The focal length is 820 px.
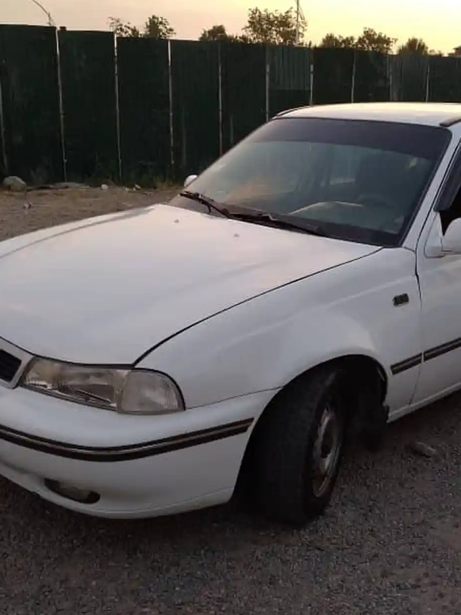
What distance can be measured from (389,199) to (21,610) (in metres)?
2.21

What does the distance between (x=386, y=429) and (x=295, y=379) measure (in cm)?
124

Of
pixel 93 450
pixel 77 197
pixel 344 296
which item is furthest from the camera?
pixel 77 197

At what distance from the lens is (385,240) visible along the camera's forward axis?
339cm

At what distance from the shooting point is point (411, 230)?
3.42 metres

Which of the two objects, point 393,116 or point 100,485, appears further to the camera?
point 393,116

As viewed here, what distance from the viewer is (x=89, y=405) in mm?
2647

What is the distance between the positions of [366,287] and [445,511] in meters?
0.99

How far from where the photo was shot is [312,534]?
3.09 m

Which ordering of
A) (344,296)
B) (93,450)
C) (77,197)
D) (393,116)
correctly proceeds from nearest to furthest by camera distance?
(93,450) < (344,296) < (393,116) < (77,197)

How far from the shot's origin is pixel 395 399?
11.1ft

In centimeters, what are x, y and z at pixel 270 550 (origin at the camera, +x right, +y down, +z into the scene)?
(15, 89, 298)

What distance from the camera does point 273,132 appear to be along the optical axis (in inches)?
174

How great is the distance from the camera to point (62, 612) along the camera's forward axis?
2.64 metres

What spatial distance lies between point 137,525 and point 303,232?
54.7 inches

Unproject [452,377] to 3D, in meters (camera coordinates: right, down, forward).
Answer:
(1.02, 0.32, 3.70)

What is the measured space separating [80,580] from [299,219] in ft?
5.77

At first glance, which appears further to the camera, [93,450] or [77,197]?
[77,197]

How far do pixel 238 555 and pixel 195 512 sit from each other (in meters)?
0.32

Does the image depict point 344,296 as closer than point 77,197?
Yes

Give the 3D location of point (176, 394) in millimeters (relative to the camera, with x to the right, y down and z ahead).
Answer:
(-173, 278, 2625)

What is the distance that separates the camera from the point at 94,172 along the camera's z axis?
12.5 m

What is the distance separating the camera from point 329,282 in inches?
120
